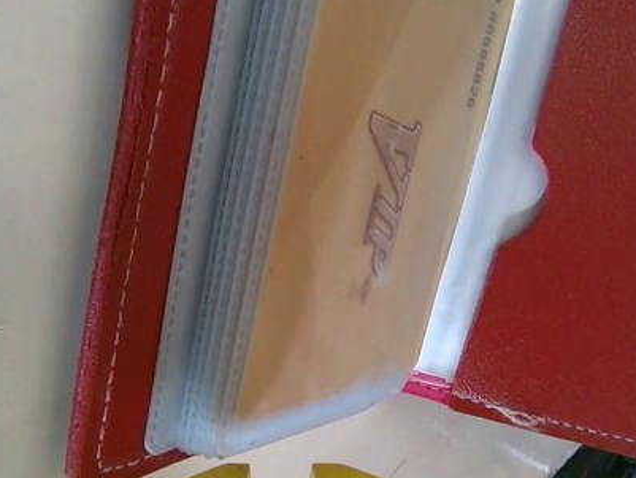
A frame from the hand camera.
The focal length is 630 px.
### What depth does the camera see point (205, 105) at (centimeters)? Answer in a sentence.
The camera sees point (205, 105) at a depth of 8.2 centimeters.

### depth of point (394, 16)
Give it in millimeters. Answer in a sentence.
From where the picture was taken, point (394, 16) is about 95 millimeters away.

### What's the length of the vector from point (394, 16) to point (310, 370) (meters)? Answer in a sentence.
The straight-line distance between point (394, 16) and point (310, 370) is 0.058 meters.

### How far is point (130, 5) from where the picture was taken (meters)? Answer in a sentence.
The distance from the camera to point (130, 5) is 0.078 meters.

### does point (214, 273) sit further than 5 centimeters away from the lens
Yes

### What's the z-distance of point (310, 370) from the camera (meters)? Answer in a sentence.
Point (310, 370) sits 0.106 meters from the camera.

